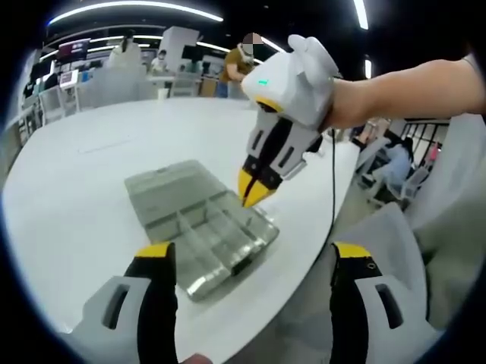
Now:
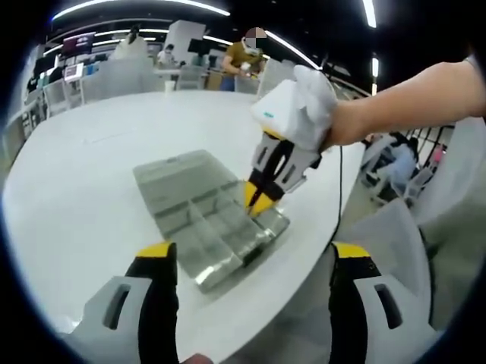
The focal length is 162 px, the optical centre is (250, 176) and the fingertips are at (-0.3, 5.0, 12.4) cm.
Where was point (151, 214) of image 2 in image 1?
[142, 225]
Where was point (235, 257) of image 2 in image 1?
[223, 268]
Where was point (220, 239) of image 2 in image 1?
[210, 249]
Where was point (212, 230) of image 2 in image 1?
[201, 241]
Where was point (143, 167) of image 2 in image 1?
[134, 178]
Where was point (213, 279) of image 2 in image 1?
[205, 288]
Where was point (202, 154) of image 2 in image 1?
[192, 164]
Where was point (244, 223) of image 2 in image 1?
[234, 233]
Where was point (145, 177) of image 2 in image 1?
[136, 188]
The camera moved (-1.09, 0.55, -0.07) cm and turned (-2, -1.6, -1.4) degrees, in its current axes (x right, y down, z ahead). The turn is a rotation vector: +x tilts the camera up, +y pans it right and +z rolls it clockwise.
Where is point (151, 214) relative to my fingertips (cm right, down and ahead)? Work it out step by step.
Same point in image 1: (142, 225)
Lens distortion: too large to triangulate
Depth: about 18.4 cm
Right of the camera: about -13.3 cm
Down from the camera: about 5.2 cm
From the fingertips = (right, down, depth) - fingertips = (-13.3, 5.2, 18.4) - (-0.3, 5.0, 12.4) = (-13.0, 0.2, 6.0) cm
Between the fingers? no
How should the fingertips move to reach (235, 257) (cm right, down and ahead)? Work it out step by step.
Same point in image 1: (223, 268)
Lens distortion: too large to triangulate
Depth: about 16.8 cm
Right of the camera: about -1.7 cm
Down from the camera: about 9.3 cm
From the fingertips = (right, down, depth) - fingertips = (-1.7, 9.3, 16.8) - (-0.3, 5.0, 12.4) = (-1.4, 4.3, 4.4) cm
Between the fingers? no
